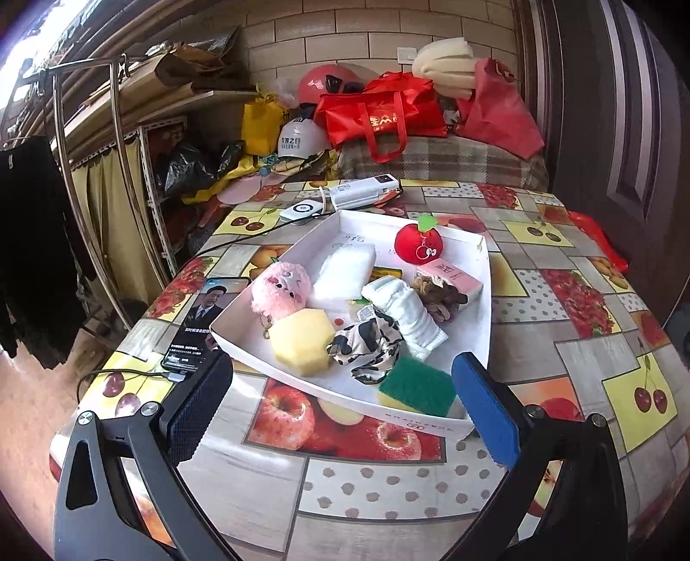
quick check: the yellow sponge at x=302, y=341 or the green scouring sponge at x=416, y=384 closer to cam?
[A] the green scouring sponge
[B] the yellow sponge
A
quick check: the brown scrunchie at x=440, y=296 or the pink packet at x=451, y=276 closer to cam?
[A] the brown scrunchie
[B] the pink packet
A
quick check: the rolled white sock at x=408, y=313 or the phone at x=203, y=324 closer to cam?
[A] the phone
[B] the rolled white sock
B
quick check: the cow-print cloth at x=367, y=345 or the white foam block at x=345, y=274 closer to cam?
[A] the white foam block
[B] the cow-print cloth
B
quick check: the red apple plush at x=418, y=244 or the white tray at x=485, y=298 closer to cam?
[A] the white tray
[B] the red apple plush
A
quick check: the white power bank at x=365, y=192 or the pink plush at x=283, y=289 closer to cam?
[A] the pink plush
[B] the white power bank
A
